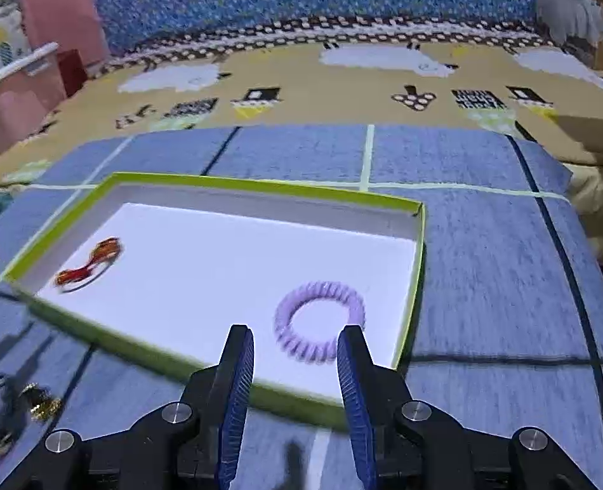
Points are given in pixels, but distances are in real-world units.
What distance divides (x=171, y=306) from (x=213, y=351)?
0.050 metres

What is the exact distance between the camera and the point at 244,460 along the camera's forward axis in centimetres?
16.7

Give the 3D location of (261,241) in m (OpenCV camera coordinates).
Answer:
(-0.030, -0.003, 0.287)

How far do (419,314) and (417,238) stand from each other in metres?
0.064

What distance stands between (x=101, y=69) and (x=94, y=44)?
0.757 feet

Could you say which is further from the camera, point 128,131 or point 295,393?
point 128,131

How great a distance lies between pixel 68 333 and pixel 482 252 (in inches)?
11.63

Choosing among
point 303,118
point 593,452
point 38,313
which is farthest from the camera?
point 303,118

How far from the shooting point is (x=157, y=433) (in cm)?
6.9

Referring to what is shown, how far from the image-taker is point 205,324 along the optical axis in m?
0.232

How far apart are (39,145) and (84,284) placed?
2.103ft

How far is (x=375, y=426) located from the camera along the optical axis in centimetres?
7.6

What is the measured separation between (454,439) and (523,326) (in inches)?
6.68

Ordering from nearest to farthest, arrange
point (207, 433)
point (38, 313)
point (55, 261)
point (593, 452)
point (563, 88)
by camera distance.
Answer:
1. point (207, 433)
2. point (593, 452)
3. point (38, 313)
4. point (55, 261)
5. point (563, 88)

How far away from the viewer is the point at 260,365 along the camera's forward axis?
0.681 feet

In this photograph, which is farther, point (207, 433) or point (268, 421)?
point (268, 421)

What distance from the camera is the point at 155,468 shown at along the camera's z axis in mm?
60

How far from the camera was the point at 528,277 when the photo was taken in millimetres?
230

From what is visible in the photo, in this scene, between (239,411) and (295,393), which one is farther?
(295,393)

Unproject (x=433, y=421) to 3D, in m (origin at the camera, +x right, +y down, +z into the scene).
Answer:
(0.028, 0.037, 0.074)

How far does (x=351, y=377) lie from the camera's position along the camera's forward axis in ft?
0.313

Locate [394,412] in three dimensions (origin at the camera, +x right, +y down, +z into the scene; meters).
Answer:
(0.021, 0.037, 0.080)

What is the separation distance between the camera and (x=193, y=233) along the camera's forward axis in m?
0.302
